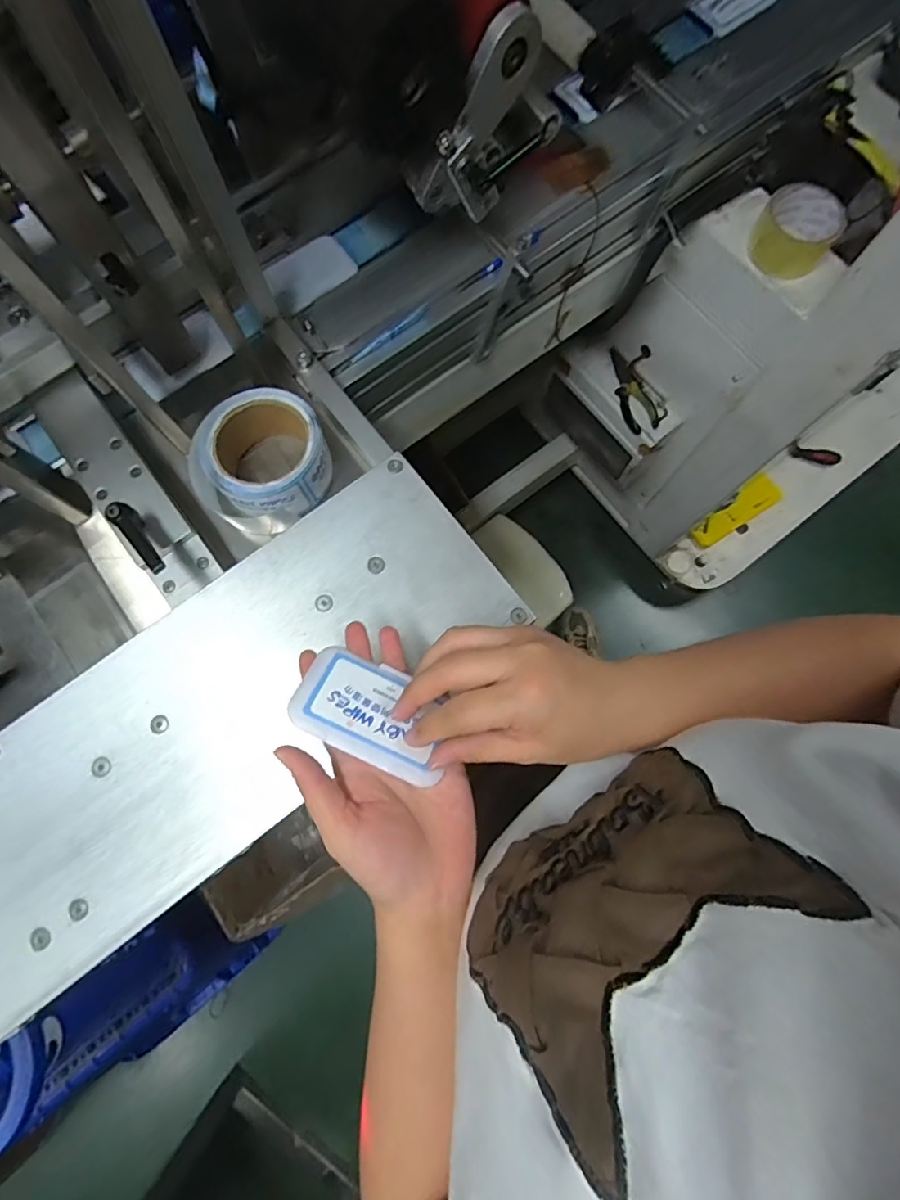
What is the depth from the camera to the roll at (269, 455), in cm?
47.9
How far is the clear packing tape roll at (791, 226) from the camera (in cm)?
65.8
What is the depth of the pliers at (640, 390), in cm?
93.4
